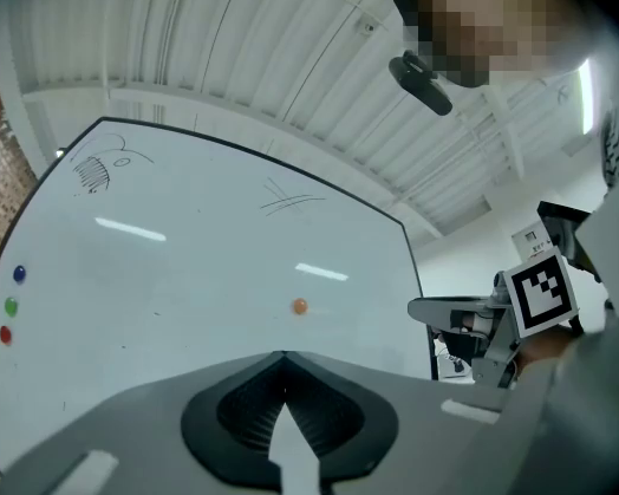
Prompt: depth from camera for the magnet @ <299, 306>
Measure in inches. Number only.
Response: 13.3

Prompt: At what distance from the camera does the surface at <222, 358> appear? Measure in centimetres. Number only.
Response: 22.0

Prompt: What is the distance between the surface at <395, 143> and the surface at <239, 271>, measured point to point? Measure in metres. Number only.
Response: 2.182

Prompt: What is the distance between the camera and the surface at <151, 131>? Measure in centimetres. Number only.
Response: 32.6

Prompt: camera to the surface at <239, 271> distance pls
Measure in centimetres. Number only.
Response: 30.4

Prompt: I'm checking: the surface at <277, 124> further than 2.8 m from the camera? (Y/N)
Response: N

